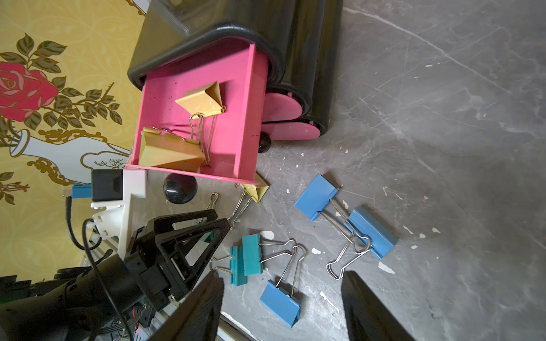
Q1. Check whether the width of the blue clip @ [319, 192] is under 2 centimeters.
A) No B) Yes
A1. A) No

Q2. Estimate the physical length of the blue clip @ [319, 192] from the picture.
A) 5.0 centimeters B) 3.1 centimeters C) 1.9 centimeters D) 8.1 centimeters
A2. A) 5.0 centimeters

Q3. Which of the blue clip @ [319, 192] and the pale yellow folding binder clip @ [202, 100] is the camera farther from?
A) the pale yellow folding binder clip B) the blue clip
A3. B) the blue clip

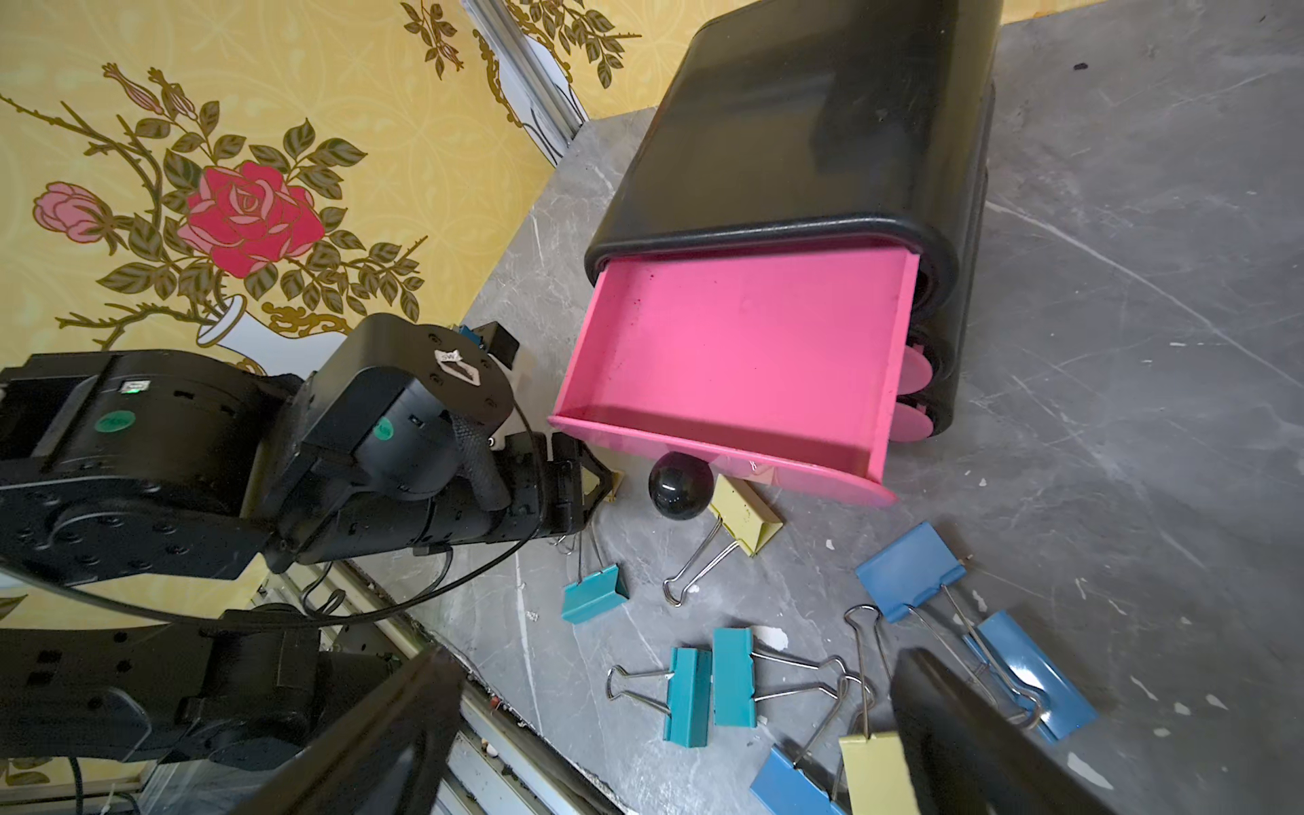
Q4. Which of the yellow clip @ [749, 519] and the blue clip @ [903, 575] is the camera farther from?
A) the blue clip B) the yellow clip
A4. B) the yellow clip

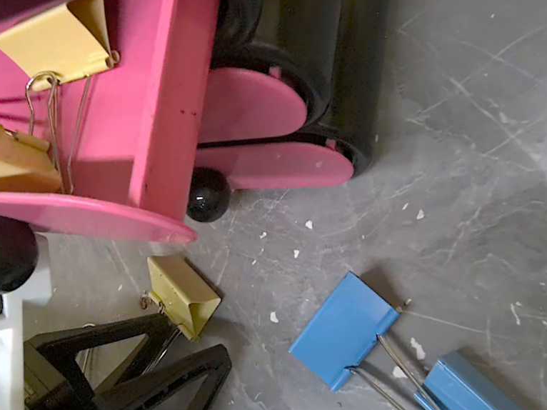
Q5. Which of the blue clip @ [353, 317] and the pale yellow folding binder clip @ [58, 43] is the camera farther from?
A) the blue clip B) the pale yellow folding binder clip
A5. A) the blue clip

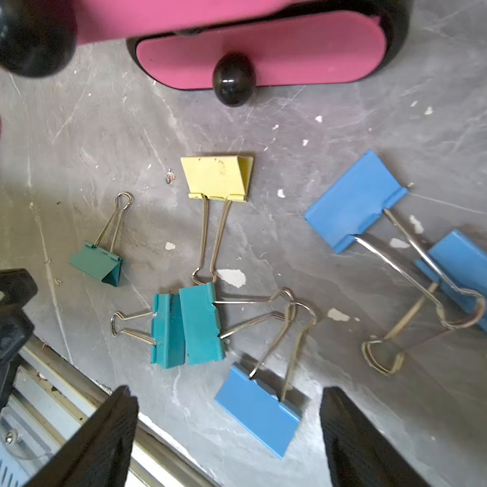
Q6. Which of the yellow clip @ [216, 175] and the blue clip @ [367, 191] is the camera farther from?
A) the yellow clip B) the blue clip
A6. A) the yellow clip

